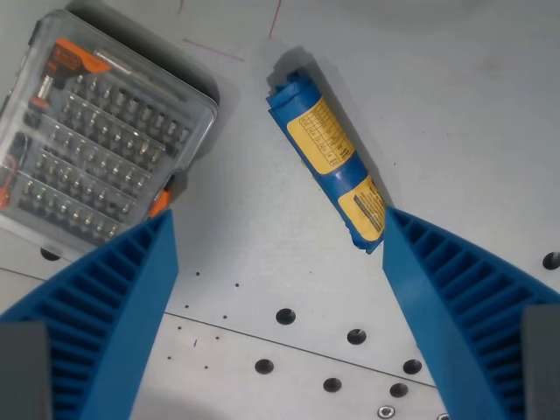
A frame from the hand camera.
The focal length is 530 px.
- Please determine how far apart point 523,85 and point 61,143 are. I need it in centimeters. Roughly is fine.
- 35 cm.
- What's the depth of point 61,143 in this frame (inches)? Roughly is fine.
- 16 in.
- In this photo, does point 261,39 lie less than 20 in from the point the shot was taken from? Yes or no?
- Yes.
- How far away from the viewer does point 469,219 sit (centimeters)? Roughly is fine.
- 44 cm.
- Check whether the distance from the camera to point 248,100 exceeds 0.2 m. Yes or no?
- Yes.
